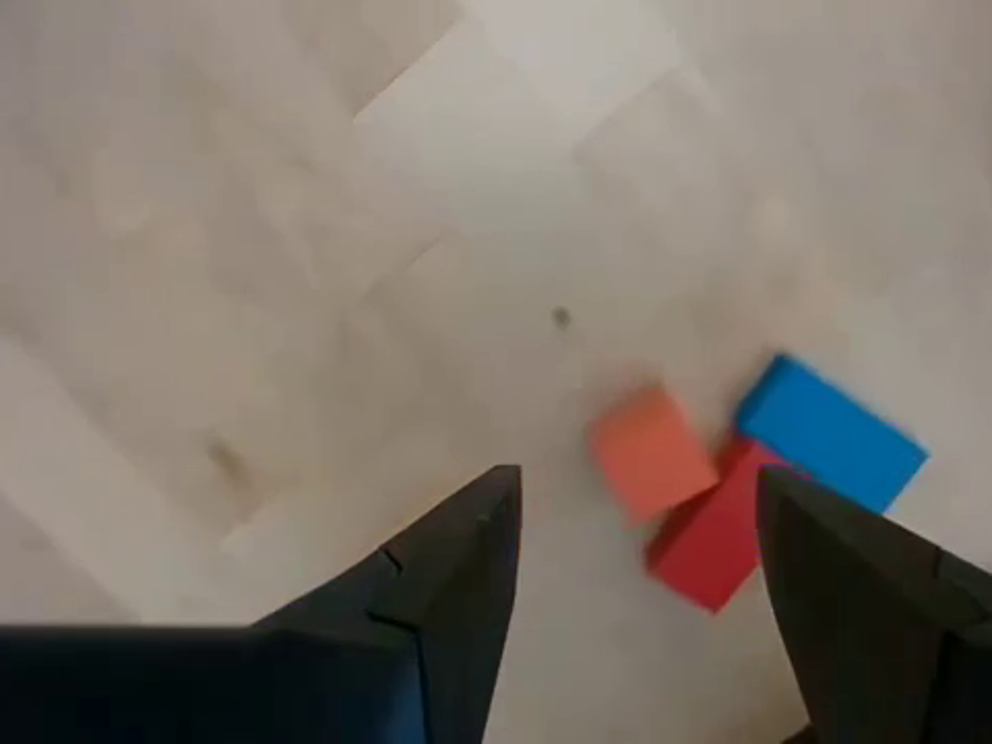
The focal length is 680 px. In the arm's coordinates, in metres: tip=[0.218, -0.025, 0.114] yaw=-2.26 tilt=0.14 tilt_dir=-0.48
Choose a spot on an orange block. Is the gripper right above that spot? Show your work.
Orange block: pixel (649, 449)
Where the gripper would land: (617, 349)
Error right in the image ~ 0.010 m
Error up in the image ~ -0.026 m
Image right, in the arm's axes = (cos(yaw), sin(yaw)) = (cos(-2.26), sin(-2.26)) = (-0.636, -0.772)
Image up, in the arm's axes = (-sin(yaw), cos(yaw)) = (0.772, -0.636)
Move = error right * image right + error up * image up = 0.010 * (-0.636, -0.772) + (-0.026) * (0.772, -0.636) = (-0.026, 0.009) m
Target = tip + move = (0.218, -0.025) + (-0.026, 0.009) = (0.192, -0.016) m
Distance to move = sqrt((-0.026)**2 + 0.009**2) = 0.028 m
Lined up (within 0.02 m)? 0.028 >= 0.02, so no
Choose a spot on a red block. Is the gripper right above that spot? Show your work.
Red block: pixel (714, 532)
Where the gripper would land: (617, 349)
Error right in the image ~ 0.034 m
Error up in the image ~ -0.062 m
Image right, in the arm's axes = (cos(yaw), sin(yaw)) = (cos(-2.26), sin(-2.26)) = (-0.636, -0.772)
Image up, in the arm's axes = (-sin(yaw), cos(yaw)) = (0.772, -0.636)
Move = error right * image right + error up * image up = 0.034 * (-0.636, -0.772) + (-0.062) * (0.772, -0.636) = (-0.069, 0.013) m
Target = tip + move = (0.218, -0.025) + (-0.069, 0.013) = (0.149, -0.012) m
Distance to move = sqrt((-0.069)**2 + 0.013**2) = 0.070 m
Lined up (within 0.02 m)? 0.070 >= 0.02, so no
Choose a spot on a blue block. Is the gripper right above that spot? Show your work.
Blue block: pixel (833, 432)
Where the gripper would land: (617, 349)
Error right in the image ~ 0.071 m
Error up in the image ~ -0.025 m
Image right, in the arm's axes = (cos(yaw), sin(yaw)) = (cos(-2.26), sin(-2.26)) = (-0.636, -0.772)
Image up, in the arm's axes = (-sin(yaw), cos(yaw)) = (0.772, -0.636)
Move = error right * image right + error up * image up = 0.071 * (-0.636, -0.772) + (-0.025) * (0.772, -0.636) = (-0.064, -0.039) m
Target = tip + move = (0.218, -0.025) + (-0.064, -0.039) = (0.154, -0.064) m
Distance to move = sqrt((-0.064)**2 + (-0.039)**2) = 0.075 m
Lined up (within 0.02 m)? 0.075 >= 0.02, so no
